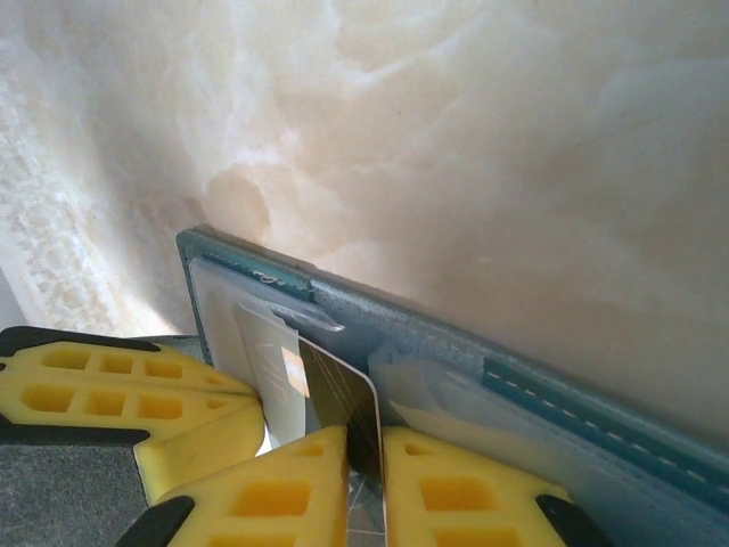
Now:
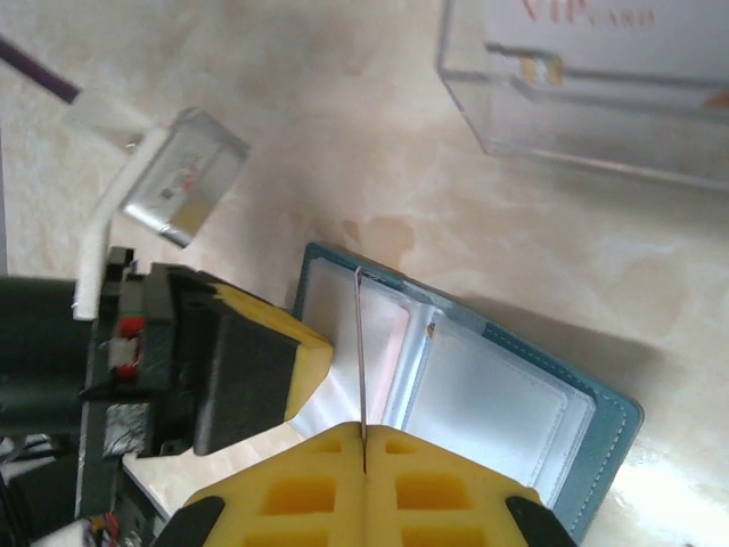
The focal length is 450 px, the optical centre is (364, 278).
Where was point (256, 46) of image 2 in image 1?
out of view
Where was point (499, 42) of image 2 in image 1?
out of view
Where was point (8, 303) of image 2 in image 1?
moved
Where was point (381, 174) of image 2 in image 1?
[188, 104]
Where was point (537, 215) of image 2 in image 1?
[434, 83]
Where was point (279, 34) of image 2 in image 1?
out of view
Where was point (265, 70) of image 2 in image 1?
out of view
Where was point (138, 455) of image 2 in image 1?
moved
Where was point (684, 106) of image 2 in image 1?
out of view
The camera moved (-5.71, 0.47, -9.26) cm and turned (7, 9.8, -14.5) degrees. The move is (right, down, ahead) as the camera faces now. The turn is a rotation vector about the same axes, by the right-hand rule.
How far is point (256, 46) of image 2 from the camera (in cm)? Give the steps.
In image 1: out of view, so can't triangulate
Depth by eye ≈ 23.2 cm
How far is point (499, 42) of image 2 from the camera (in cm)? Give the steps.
In image 1: out of view, so can't triangulate
Depth by eye ≈ 12.6 cm
